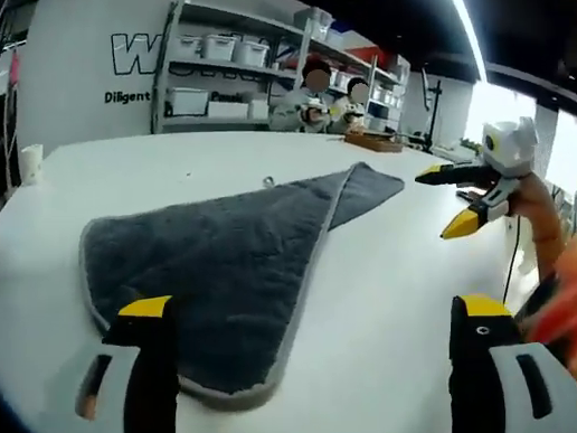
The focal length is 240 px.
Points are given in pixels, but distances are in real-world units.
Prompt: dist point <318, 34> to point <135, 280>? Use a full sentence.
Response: The vector from point <318, 34> to point <135, 280> has a length of 3.21 m.

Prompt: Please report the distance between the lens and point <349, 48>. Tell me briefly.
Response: From the lens, point <349, 48> is about 3.57 m away.

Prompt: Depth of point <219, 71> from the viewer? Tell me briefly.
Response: The z-distance from the camera to point <219, 71> is 2.35 m.

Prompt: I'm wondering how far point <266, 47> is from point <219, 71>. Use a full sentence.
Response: Measured point to point, point <219, 71> and point <266, 47> are 0.70 m apart.

